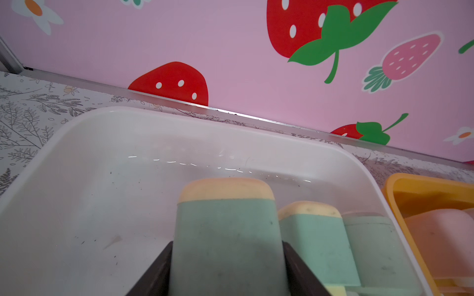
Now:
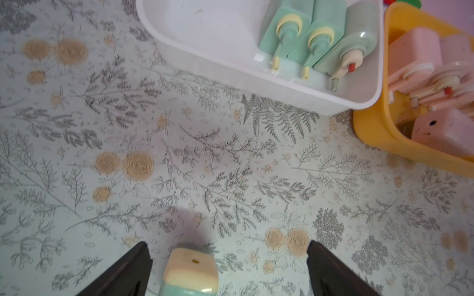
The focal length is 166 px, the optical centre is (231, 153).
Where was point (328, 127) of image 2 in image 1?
out of view
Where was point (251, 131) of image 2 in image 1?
out of view
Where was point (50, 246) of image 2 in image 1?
out of view
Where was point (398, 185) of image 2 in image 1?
out of view
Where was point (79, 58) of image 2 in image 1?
out of view
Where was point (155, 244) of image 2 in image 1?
out of view
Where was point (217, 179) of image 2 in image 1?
out of view
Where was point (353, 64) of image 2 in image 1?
out of view
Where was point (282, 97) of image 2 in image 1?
out of view
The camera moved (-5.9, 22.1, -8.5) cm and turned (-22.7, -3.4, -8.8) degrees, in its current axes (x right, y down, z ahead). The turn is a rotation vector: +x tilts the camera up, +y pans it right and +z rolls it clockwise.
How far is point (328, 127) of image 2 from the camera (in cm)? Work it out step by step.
Same point in image 1: out of view, so can't triangulate
Estimated depth ≈ 30.4 cm
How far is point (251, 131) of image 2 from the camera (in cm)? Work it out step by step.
Same point in image 1: out of view, so can't triangulate
Estimated depth ≈ 27.4 cm
